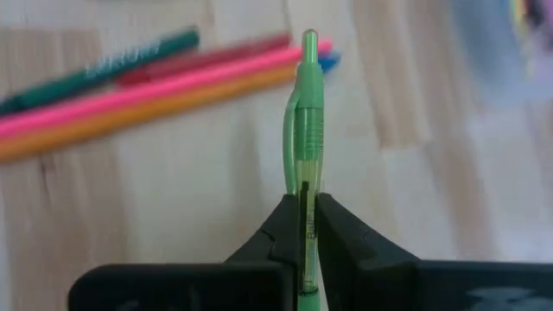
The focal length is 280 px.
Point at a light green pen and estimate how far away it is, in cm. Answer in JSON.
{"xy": [302, 133], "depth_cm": 10.2}
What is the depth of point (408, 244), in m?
0.162
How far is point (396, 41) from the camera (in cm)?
18.3
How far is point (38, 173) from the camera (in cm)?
10.7
